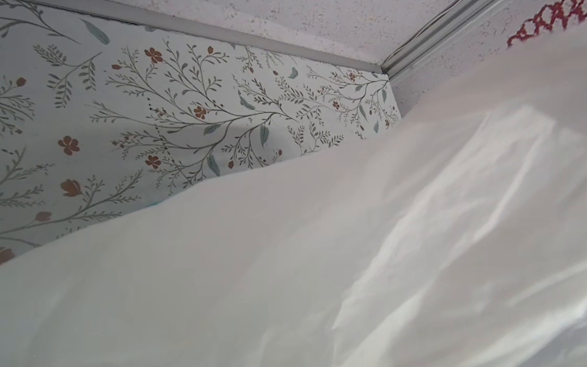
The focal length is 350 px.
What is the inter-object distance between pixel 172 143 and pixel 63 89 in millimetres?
103

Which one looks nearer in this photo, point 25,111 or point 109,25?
point 25,111

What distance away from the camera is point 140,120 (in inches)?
15.76

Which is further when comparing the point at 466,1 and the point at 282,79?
the point at 466,1

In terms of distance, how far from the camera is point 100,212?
0.344 meters

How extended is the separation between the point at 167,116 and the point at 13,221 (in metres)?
0.173

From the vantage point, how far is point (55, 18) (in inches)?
15.20

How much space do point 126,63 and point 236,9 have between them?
0.621 feet

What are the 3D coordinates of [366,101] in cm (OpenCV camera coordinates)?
(13.6, -13.7, 65.5)

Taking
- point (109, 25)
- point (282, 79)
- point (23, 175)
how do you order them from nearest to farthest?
point (23, 175) < point (109, 25) < point (282, 79)

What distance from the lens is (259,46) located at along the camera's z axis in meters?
0.545

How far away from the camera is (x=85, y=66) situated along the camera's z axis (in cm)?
38.6

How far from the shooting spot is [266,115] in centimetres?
50.7

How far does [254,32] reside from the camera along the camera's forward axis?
57.2 centimetres

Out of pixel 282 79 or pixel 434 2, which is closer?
pixel 282 79

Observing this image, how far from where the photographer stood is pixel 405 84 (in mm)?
783

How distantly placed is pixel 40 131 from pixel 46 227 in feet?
0.272

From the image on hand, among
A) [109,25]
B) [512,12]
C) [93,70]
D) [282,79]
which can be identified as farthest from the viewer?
[512,12]

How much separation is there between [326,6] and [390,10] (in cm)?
13.1

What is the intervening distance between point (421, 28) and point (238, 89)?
1.439ft

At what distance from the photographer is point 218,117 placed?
0.459m

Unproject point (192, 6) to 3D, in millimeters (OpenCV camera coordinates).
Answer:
(-127, -211, 500)

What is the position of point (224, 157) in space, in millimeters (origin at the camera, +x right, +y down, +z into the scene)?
(-82, -27, 444)
